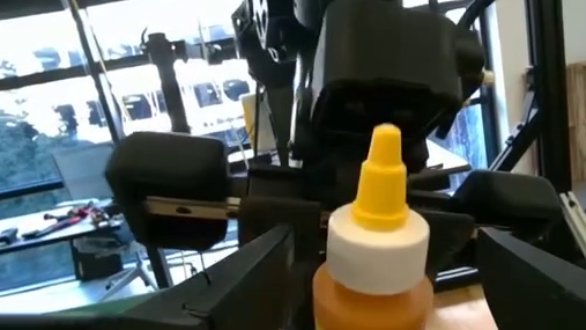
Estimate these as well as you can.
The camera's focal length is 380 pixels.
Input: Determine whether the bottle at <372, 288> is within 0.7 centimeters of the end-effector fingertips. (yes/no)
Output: no
